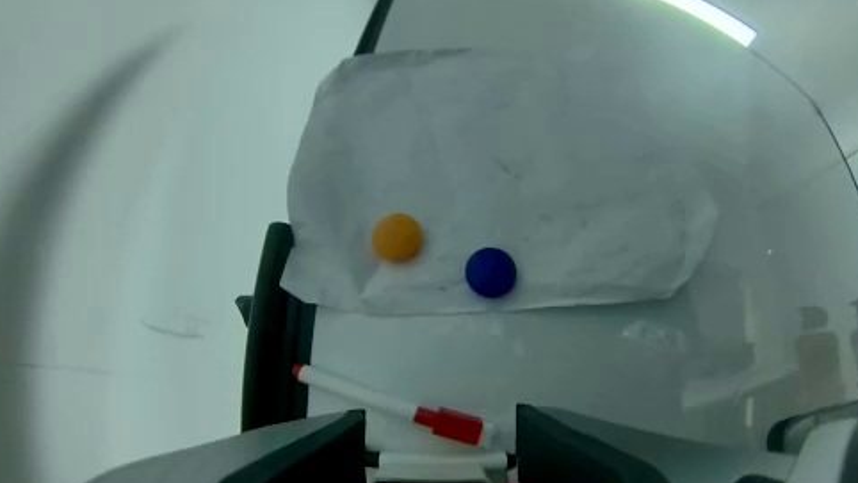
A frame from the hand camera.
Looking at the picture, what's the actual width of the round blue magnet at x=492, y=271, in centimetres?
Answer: Approximately 3.0 centimetres.
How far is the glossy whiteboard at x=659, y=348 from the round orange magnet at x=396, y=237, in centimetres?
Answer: Approximately 18.4 centimetres.
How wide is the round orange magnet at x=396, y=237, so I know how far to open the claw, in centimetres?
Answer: Approximately 3.0 centimetres.
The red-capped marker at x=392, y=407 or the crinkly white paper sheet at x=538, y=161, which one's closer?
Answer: The red-capped marker.
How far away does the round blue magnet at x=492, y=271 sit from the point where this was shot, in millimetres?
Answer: Approximately 148 millimetres.
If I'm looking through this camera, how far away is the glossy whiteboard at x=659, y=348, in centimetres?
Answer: Approximately 14.3 centimetres.
